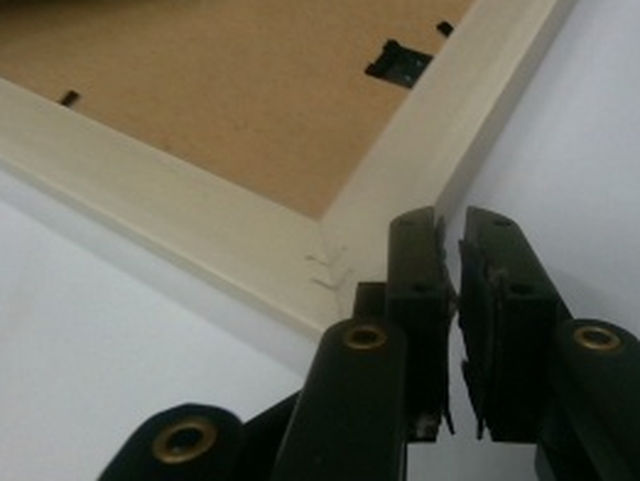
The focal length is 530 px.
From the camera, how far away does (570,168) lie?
0.141 meters

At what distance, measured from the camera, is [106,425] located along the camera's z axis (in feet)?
0.453

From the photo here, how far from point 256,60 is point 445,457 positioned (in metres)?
0.138

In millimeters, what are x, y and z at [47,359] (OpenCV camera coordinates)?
(-70, 31, 151)

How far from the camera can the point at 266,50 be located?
7.30 inches

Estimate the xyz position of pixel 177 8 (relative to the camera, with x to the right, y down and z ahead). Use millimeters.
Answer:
(-53, -88, 208)

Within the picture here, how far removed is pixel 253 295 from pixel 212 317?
1.04 inches

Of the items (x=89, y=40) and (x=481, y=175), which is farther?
(x=89, y=40)

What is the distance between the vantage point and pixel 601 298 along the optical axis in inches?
4.79

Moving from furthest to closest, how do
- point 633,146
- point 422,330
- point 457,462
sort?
1. point 633,146
2. point 457,462
3. point 422,330

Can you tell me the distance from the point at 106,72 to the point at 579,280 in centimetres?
17.2

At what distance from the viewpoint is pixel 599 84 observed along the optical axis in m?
0.152

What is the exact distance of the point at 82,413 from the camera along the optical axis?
141 mm

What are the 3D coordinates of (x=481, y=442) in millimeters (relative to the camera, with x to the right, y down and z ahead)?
(36, 44, 114)

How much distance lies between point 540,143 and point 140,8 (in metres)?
0.159

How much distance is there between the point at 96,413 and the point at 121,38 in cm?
13.6

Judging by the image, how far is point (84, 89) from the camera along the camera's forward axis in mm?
197

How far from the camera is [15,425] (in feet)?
0.473

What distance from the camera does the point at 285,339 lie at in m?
0.119

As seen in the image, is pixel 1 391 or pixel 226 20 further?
pixel 226 20

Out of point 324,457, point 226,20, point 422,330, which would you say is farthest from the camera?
point 226,20

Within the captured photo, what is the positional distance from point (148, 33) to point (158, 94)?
1.37 inches
